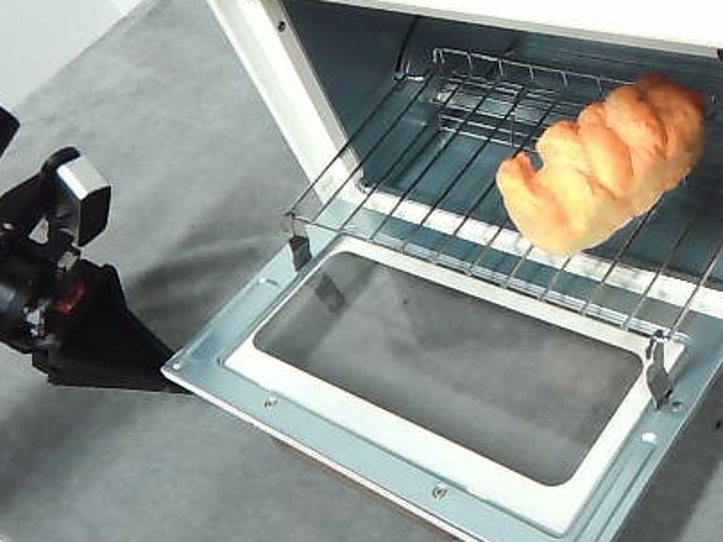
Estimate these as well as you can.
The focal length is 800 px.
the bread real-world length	10.6 cm
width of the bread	5.6 cm
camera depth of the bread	37.7 cm
